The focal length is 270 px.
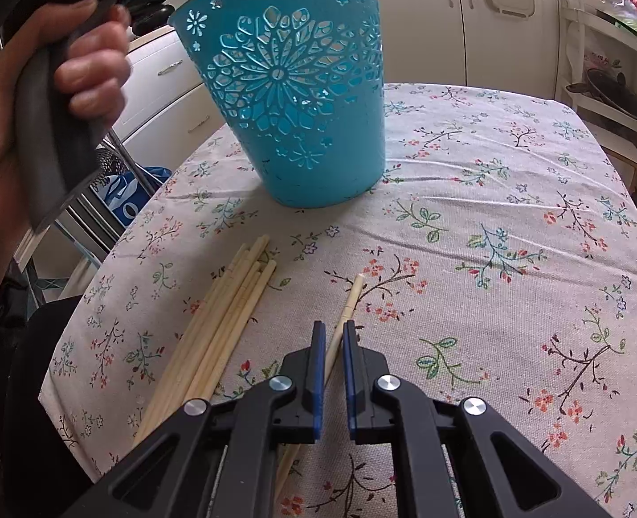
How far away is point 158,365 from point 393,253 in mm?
160

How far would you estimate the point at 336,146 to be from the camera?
0.504 ft

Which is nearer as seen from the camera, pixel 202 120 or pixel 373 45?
pixel 373 45

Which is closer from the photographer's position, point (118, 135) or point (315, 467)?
point (315, 467)

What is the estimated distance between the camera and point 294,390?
7.8 centimetres

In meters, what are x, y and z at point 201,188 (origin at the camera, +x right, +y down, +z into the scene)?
(-0.121, -0.072, 0.259)

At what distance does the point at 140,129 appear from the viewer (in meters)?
0.864

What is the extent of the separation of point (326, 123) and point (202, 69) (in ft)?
0.264

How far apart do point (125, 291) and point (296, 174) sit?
0.578 feet

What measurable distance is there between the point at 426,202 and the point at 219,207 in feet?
0.552

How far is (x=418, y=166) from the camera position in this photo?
19.3cm

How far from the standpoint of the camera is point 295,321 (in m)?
0.141

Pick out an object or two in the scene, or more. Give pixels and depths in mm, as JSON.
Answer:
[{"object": "teal basket", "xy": [296, 112], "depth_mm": 132}, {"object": "floral-clothed table", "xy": [534, 198], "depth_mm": 144}]

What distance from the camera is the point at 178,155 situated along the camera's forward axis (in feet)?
3.534

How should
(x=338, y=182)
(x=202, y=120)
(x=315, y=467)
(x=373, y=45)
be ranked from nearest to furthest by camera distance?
(x=315, y=467)
(x=373, y=45)
(x=338, y=182)
(x=202, y=120)

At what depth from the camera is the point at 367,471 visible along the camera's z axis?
8.5cm

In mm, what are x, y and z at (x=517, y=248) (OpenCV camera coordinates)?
(114, -7, 127)

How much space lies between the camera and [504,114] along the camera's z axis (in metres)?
0.213
